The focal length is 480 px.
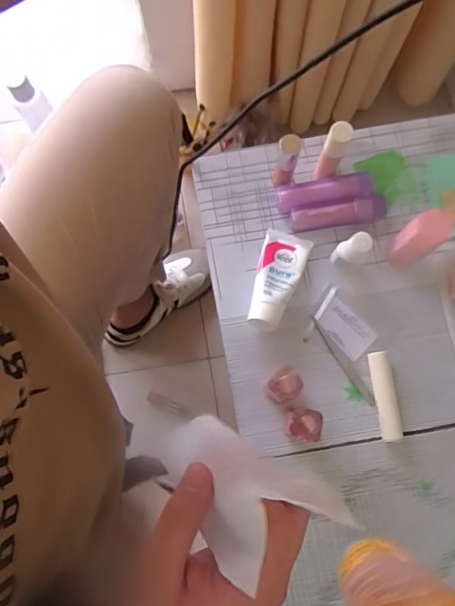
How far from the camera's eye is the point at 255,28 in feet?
2.62

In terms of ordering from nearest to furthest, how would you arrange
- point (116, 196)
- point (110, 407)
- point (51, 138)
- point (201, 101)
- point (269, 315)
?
1. point (269, 315)
2. point (110, 407)
3. point (51, 138)
4. point (116, 196)
5. point (201, 101)

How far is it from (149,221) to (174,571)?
46.0 centimetres

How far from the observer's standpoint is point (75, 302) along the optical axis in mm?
634

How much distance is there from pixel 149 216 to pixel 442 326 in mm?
375

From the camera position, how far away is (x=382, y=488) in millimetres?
422

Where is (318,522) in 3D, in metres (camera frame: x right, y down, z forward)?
(0.079, 0.192, 0.416)

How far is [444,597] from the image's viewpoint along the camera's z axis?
291 millimetres

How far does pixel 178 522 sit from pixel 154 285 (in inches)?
25.73

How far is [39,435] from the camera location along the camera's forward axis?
1.189ft

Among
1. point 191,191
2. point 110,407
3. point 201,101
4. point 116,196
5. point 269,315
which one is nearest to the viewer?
point 269,315

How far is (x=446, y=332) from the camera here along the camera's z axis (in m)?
0.45

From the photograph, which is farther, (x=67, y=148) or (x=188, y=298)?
(x=188, y=298)

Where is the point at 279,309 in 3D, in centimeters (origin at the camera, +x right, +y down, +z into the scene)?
(4.6, 0.6, 43.4)

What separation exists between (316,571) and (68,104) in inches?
21.21

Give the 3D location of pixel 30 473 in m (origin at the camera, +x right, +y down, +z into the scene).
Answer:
(-0.137, 0.119, 0.329)

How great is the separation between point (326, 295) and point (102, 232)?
1.027 feet

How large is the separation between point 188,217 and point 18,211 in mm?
503

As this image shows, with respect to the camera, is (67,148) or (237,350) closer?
(237,350)

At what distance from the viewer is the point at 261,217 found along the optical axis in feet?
1.56

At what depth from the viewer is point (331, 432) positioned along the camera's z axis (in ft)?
1.42

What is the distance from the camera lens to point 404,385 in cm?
44.3

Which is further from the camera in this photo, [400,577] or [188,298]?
[188,298]
